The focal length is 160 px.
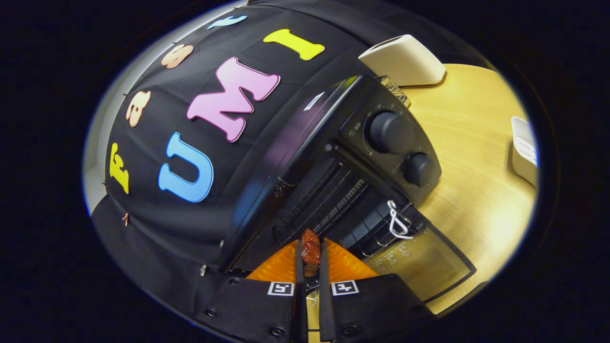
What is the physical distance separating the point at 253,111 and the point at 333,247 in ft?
2.088

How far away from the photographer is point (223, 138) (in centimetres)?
57.9

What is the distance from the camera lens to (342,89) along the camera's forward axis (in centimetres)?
9.5

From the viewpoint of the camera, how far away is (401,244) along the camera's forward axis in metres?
0.168

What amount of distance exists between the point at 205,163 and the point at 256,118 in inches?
12.83

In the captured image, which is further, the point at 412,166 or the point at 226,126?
the point at 226,126

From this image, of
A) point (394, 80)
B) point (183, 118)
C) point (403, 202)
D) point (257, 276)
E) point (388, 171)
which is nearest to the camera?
point (257, 276)

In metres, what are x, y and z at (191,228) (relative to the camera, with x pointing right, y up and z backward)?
(-0.641, -0.317, -0.629)

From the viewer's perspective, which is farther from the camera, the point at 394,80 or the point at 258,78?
the point at 258,78

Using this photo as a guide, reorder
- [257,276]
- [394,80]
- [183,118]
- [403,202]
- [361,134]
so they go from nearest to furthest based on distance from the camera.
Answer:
[257,276] < [361,134] < [403,202] < [394,80] < [183,118]

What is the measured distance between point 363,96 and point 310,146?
0.188 feet

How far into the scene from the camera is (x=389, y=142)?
0.099 meters

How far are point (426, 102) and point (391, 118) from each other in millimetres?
310

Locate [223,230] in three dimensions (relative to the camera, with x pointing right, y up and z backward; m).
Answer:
(-0.452, -0.316, -0.688)

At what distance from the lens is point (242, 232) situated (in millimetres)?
134

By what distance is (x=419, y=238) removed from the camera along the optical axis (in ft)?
0.489

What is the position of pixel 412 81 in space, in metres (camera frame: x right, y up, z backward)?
(0.259, 0.278, -0.249)

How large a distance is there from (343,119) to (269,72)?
0.642m

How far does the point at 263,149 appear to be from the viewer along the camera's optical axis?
627mm

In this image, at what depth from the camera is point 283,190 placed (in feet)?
0.376

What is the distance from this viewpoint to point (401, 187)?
0.458 feet

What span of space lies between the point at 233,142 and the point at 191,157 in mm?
234
